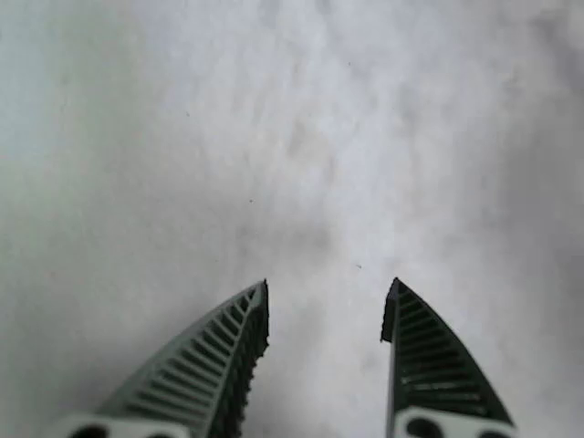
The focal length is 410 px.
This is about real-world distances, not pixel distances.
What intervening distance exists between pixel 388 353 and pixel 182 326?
7.2 centimetres

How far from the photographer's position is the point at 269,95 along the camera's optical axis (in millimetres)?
137

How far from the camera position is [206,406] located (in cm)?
8.3

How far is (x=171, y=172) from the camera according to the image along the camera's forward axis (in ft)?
0.469

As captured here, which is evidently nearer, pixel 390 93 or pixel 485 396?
pixel 485 396

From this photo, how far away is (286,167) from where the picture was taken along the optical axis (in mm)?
138

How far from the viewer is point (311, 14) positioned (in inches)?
5.25

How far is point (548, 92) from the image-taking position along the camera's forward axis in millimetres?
128

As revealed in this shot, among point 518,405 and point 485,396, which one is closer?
point 485,396

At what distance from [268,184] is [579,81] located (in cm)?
10.1

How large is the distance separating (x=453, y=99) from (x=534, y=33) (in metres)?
0.030

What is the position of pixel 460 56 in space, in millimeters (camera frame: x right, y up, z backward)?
(55, 49, -129)

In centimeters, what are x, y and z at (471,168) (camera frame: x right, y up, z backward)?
(6.0, 1.4, -13.2)

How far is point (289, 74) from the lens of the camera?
13.6cm

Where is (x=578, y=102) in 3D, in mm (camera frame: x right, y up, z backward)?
(91, 34, -127)

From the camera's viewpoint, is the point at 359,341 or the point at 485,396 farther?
the point at 359,341

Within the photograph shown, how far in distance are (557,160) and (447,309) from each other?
0.058 meters

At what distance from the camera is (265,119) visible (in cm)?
13.8

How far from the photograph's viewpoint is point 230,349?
9.7 centimetres

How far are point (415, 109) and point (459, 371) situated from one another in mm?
80
